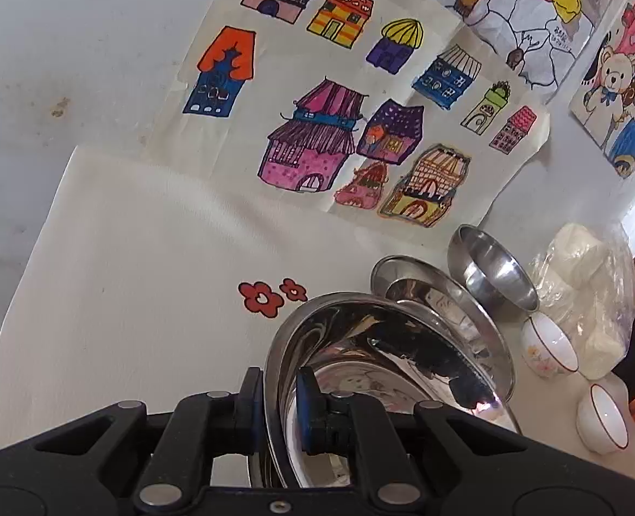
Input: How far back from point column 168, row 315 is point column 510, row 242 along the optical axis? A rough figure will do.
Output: roughly 31 centimetres
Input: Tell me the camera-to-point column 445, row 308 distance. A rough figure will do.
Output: roughly 36 centimetres
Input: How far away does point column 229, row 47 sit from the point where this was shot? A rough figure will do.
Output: roughly 28 centimetres
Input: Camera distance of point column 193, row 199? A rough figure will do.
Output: roughly 31 centimetres
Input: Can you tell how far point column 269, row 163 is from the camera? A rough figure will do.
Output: roughly 36 centimetres
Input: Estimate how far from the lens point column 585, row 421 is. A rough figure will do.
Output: roughly 35 centimetres
